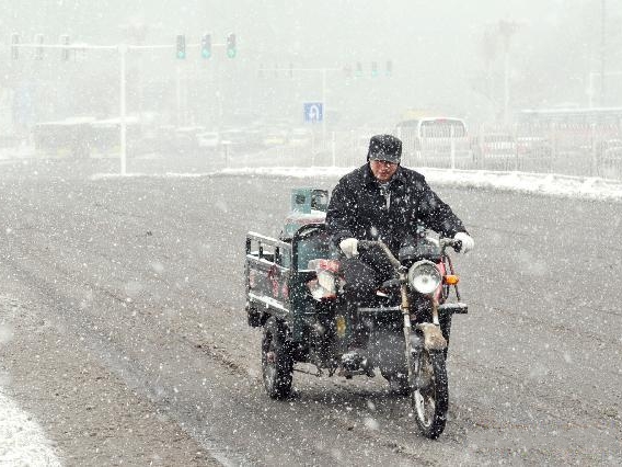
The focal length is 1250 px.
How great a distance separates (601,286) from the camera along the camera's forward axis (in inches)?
568

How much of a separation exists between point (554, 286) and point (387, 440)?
753 cm

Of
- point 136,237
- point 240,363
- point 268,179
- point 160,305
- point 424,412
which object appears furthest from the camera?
point 268,179

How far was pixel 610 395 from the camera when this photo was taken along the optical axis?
864cm

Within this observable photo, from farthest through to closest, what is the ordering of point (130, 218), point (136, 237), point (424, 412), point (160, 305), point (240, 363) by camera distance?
point (130, 218) > point (136, 237) > point (160, 305) > point (240, 363) > point (424, 412)

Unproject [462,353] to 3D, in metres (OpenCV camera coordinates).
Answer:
(1.26, 1.00, 10.39)

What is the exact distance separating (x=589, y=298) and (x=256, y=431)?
671 centimetres

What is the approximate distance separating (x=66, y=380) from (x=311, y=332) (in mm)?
2154

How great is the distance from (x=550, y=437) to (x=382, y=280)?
1.39 meters

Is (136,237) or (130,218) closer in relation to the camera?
(136,237)

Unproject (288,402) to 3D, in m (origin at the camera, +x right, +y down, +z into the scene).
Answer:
(-0.15, 1.16, 8.55)

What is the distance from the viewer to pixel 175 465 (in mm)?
6792

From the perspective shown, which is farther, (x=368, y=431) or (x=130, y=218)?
(x=130, y=218)

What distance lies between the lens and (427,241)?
25.6ft

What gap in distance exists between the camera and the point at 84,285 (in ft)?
48.4

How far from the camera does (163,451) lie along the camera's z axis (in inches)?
280

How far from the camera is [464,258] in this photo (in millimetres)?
17336

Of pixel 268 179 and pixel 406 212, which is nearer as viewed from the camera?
pixel 406 212

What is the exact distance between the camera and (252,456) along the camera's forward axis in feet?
23.0

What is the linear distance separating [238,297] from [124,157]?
4057 centimetres

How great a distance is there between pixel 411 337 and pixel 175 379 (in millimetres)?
2558

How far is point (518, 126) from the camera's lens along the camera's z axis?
38.7m

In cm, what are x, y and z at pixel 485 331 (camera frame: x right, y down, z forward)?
(161, 90, 1153)
